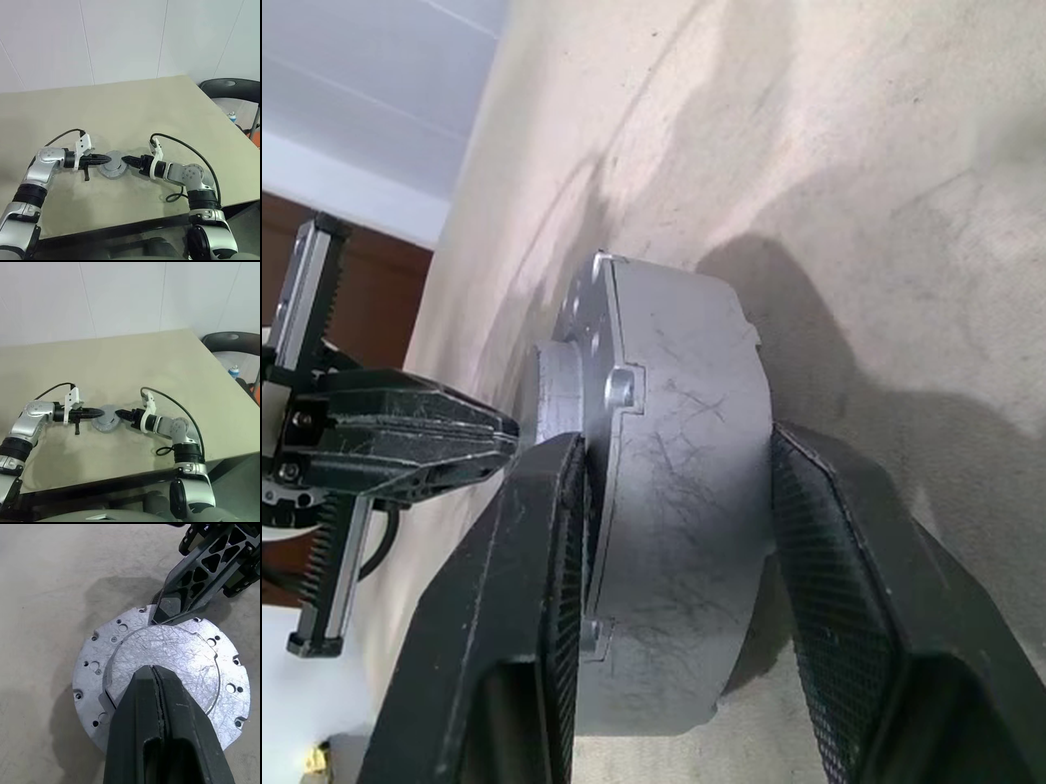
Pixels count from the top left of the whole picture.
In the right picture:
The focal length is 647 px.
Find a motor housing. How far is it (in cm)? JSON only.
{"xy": [675, 539], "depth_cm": 9.0}
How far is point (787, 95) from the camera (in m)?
0.148
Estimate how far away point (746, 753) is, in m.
0.111
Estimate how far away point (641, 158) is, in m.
0.218
